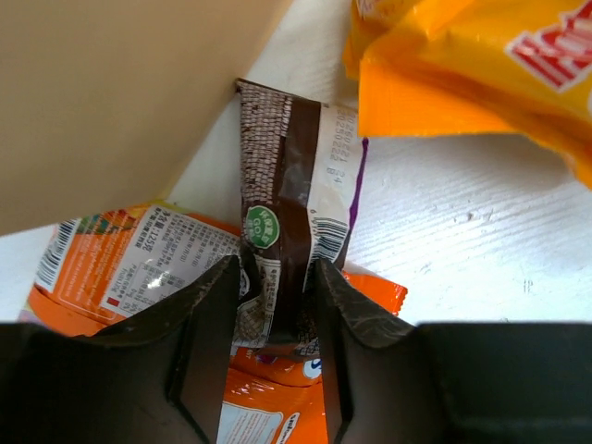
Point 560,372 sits 1.2 inches from the camera.
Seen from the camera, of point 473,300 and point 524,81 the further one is point 473,300.
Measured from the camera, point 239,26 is 4.7 inches away.
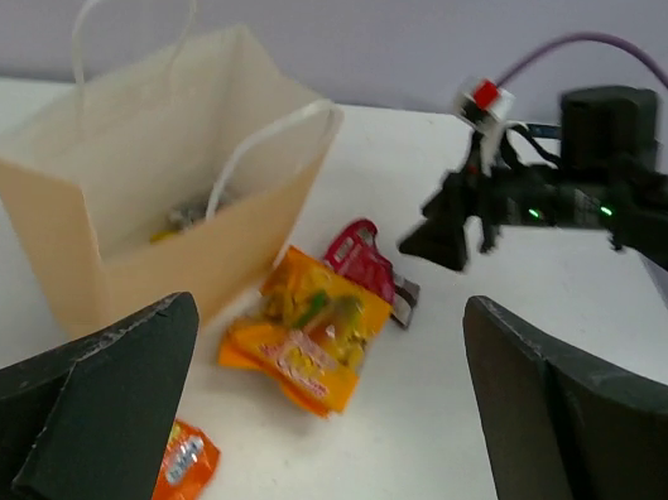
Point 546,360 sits 3.6 inches from the camera.
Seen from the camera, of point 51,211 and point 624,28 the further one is point 624,28.
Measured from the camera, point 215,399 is 20.0 inches away.
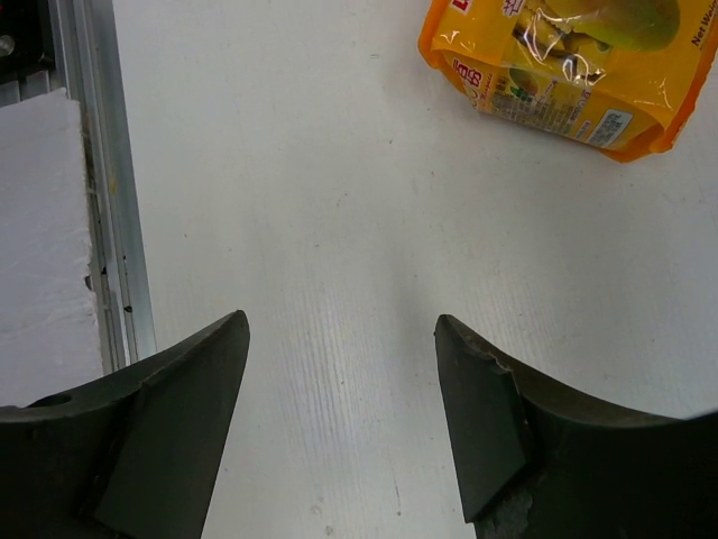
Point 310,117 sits 12.7 inches from the camera.
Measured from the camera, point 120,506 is 2.9 inches away.
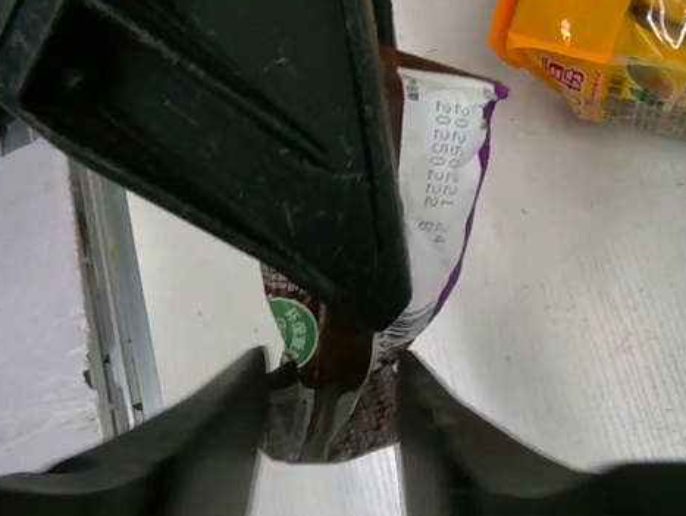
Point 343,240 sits 4.4 inches from the camera.
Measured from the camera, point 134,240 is 14.1 inches away.
